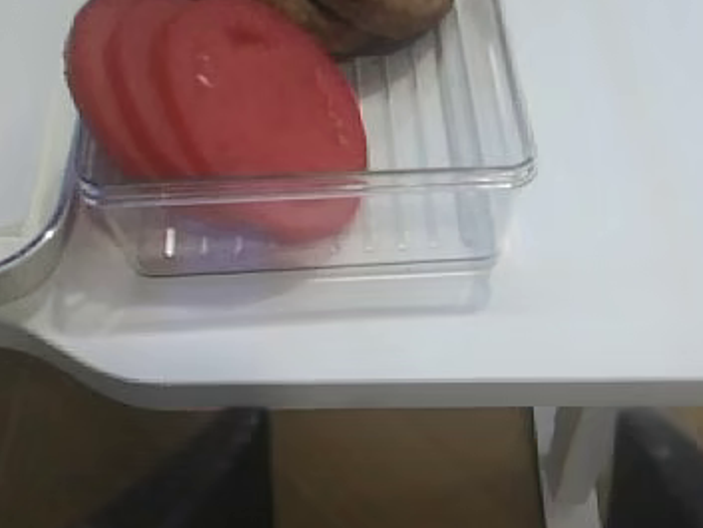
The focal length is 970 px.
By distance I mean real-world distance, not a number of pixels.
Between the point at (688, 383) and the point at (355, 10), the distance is 17.1 cm.
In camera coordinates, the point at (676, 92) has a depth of 37.5 cm.
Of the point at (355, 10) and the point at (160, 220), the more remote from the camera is the point at (355, 10).
